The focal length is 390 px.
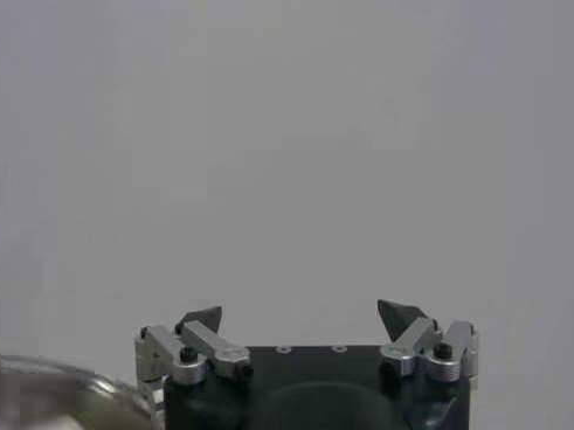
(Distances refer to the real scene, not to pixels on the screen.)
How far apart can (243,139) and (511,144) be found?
1.428 feet

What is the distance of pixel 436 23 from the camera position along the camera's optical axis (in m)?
0.637

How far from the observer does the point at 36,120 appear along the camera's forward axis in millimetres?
909

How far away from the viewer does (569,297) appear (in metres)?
0.476

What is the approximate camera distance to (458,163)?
57.1cm

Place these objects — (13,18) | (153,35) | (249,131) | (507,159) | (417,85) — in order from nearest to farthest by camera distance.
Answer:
(507,159), (417,85), (249,131), (153,35), (13,18)

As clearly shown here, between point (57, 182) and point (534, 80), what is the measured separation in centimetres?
91.1

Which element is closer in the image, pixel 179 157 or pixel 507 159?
pixel 507 159

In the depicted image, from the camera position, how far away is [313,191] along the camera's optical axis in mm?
639

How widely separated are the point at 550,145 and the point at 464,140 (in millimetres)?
110

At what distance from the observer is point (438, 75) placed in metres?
0.616

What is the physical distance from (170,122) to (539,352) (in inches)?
28.55

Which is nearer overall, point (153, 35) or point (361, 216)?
point (361, 216)

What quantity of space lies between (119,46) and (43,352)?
66.9 cm

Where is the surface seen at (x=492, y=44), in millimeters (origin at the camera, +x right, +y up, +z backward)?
(317, 262, -596)

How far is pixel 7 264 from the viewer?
2.646 ft

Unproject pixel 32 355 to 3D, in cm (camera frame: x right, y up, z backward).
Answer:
(-48.6, -26.8, -71.9)

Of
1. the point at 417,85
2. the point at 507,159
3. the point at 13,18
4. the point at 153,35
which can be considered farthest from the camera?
the point at 13,18

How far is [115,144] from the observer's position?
81.2cm

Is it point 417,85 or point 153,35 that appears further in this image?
point 153,35

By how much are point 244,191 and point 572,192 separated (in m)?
0.487

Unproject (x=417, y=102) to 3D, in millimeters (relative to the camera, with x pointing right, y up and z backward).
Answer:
(209, 180, -618)

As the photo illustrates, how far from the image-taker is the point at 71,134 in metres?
0.859
